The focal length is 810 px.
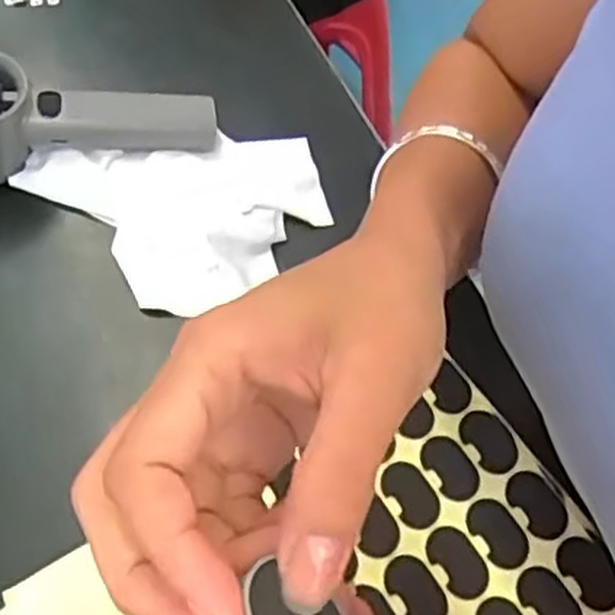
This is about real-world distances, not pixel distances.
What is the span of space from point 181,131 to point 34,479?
0.196 metres

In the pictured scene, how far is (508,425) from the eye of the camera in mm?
391

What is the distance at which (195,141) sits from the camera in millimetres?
454

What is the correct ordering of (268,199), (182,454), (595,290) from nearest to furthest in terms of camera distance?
1. (182,454)
2. (595,290)
3. (268,199)

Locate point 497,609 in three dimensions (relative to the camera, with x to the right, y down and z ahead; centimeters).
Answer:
(7.7, 12.1, 35.6)

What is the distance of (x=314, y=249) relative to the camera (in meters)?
0.449

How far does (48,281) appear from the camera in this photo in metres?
0.417

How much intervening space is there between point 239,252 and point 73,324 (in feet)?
0.301

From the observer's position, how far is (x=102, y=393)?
1.284ft

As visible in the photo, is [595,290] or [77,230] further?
[77,230]

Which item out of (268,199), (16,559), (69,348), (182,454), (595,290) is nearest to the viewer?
(182,454)

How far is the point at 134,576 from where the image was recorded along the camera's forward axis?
0.209m

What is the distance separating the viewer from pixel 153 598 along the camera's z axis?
20.7 cm

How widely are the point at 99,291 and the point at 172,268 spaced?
0.126 feet

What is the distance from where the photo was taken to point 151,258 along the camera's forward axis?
1.391 ft

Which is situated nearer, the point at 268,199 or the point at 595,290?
the point at 595,290

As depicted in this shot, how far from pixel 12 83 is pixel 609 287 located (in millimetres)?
318

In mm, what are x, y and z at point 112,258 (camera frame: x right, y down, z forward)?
(-102, -27, 424)

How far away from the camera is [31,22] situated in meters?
0.516

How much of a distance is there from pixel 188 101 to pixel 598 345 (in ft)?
0.936

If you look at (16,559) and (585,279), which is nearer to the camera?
(585,279)

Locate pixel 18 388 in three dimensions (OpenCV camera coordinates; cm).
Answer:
(-13.6, 3.7, 38.8)

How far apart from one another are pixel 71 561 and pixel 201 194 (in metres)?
0.195
